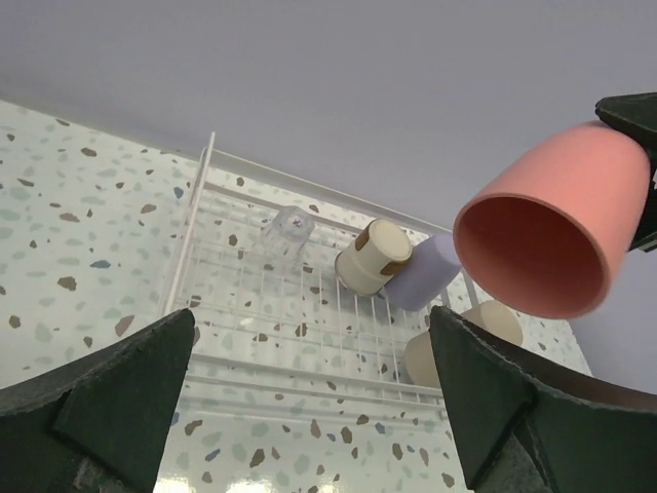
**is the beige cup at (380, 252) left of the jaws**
no

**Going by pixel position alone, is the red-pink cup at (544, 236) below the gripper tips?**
no

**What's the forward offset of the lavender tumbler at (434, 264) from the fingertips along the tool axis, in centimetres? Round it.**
~25 centimetres

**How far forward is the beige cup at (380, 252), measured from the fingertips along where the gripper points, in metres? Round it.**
~0.24 metres

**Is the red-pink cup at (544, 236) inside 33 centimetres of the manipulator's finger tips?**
yes

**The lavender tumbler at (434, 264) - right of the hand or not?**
yes

